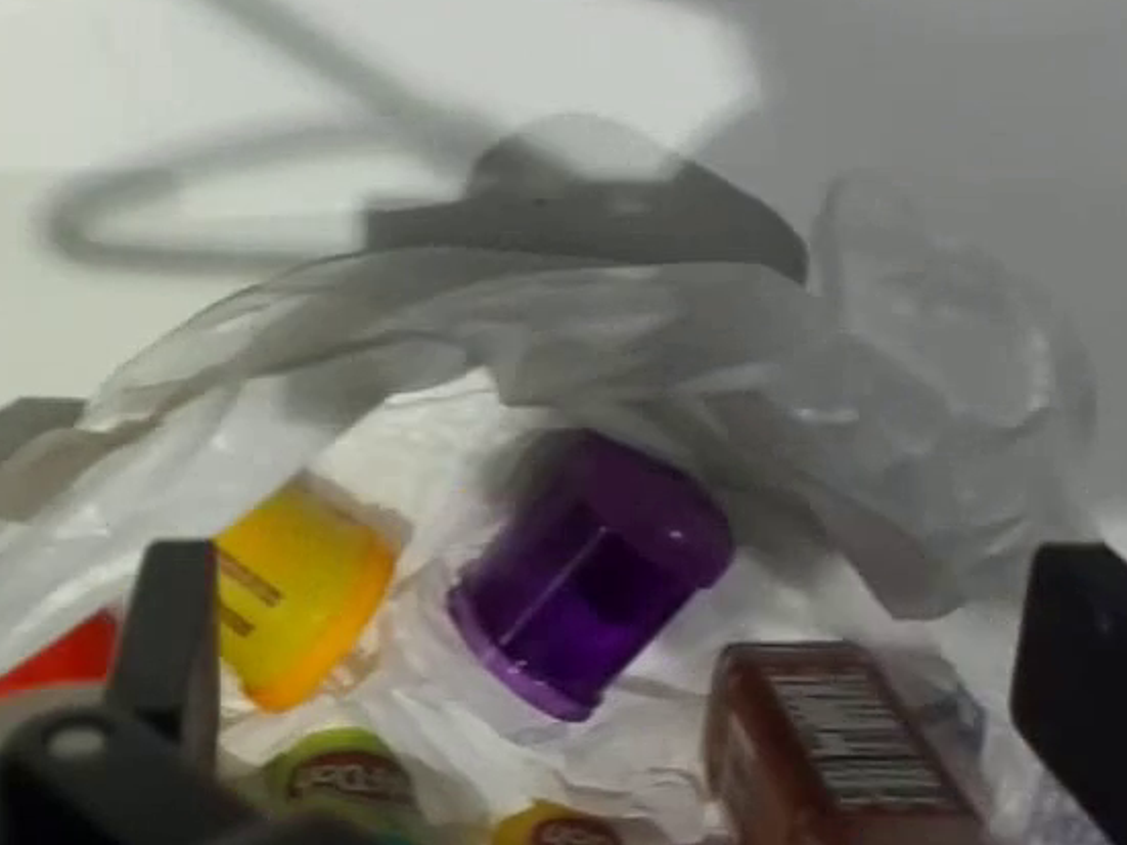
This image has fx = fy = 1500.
- lens-to-purple container near [600, 573] distance: 14 inches.
